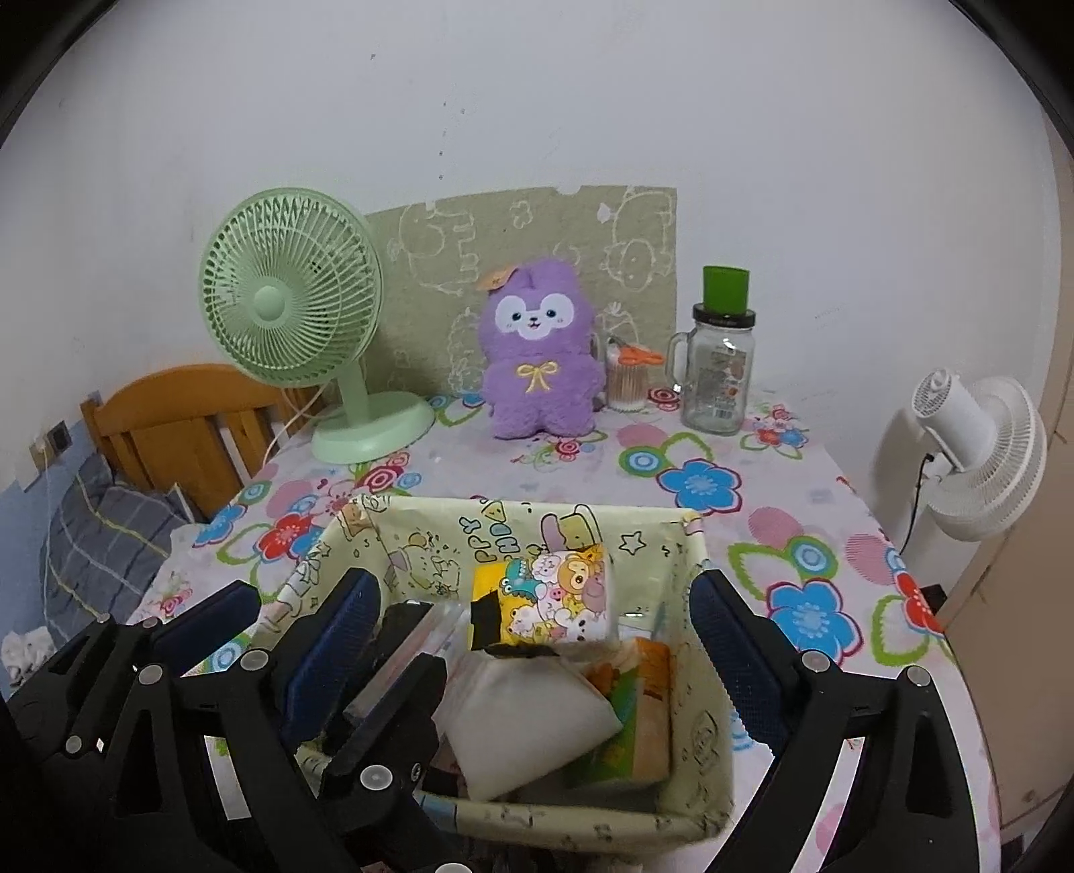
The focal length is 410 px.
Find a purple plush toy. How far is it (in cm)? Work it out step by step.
Pixel: (540, 350)
Endpoints: (483, 352), (594, 344)
Size in the image = √((594 − 483)² + (352 − 344)²) = 111 px
Actual size ≈ 12.9 cm
Distance = focal length × actual size / size in the image = 410 × 12.9 / 111 = 47.6 cm
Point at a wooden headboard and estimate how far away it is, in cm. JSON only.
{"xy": [180, 417], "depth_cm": 62.5}
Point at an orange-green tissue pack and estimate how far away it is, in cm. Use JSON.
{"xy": [638, 712], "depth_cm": 14.2}
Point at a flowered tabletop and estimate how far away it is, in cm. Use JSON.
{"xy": [705, 484], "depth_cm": 36.6}
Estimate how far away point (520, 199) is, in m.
0.449
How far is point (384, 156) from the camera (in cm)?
41.8
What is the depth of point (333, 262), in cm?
31.3
